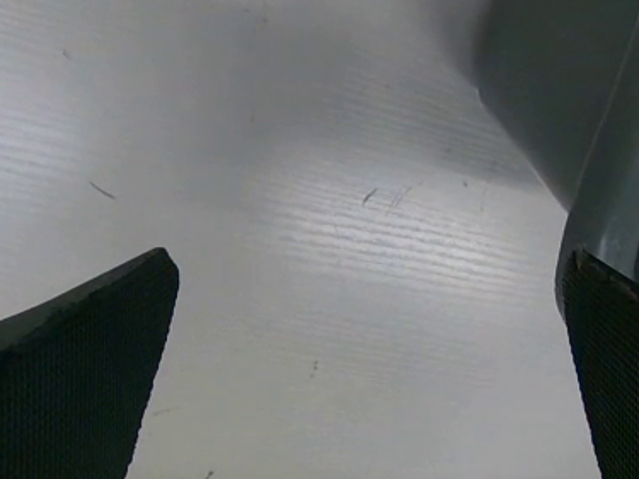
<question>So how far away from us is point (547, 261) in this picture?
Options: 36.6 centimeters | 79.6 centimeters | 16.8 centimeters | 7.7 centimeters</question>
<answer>36.6 centimeters</answer>
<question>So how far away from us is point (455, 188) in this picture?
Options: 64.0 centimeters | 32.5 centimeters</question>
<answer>32.5 centimeters</answer>
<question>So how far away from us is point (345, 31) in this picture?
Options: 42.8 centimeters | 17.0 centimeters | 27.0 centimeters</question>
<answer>27.0 centimeters</answer>
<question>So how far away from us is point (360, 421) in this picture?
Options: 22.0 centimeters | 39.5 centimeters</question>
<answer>39.5 centimeters</answer>
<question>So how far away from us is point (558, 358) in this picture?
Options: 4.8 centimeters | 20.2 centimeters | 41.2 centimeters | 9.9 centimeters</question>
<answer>41.2 centimeters</answer>
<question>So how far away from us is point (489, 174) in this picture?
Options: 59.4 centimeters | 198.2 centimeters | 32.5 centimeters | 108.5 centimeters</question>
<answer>32.5 centimeters</answer>
